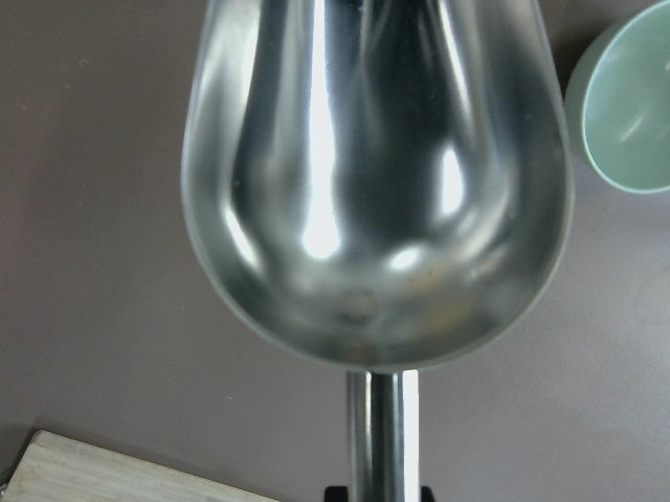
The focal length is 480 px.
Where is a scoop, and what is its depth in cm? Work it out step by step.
Position in the image: (378, 188)
Edge pixels: (196, 251), (559, 251)
Size in pixels = 559 - 196 = 363 px
Physical size ≈ 10.6 cm
Distance = focal length * physical size / size in pixels = 480 * 10.6 / 363 = 14.0 cm
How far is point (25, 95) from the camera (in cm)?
31.5
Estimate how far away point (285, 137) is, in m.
0.13
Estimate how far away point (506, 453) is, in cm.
51.9
